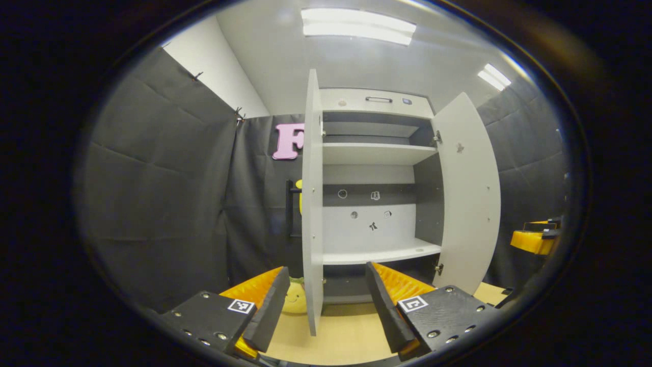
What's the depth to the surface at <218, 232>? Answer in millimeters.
857 millimeters

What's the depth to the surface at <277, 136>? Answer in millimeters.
1056 millimeters

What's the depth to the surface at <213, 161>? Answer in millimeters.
913 millimeters

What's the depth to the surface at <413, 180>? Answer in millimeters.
792 millimeters

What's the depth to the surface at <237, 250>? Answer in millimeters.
889 millimeters

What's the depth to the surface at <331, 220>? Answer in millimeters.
782 millimeters

